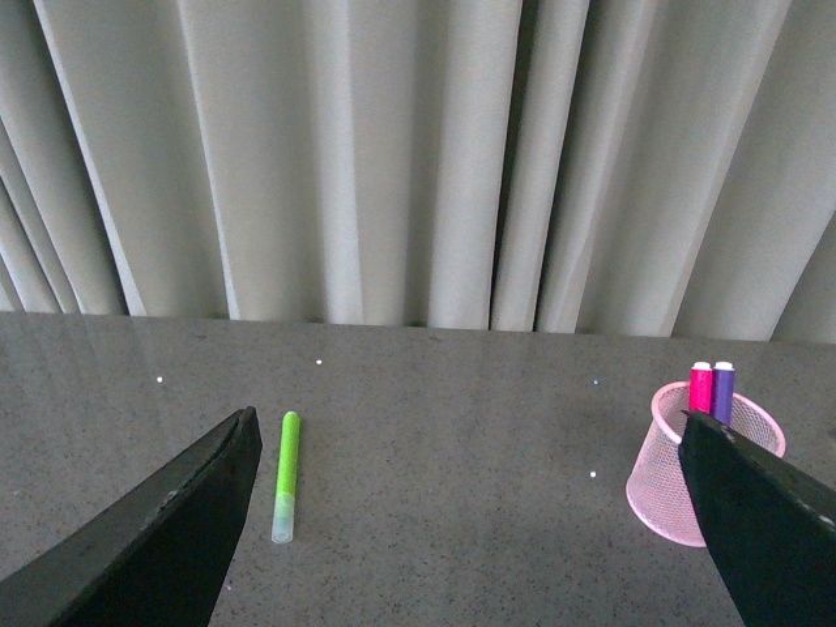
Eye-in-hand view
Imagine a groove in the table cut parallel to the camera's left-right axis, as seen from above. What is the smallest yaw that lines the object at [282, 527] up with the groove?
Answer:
82 degrees
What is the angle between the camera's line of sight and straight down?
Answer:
60 degrees
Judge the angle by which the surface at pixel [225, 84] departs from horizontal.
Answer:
85 degrees
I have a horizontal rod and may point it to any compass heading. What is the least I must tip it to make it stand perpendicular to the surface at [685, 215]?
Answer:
4 degrees
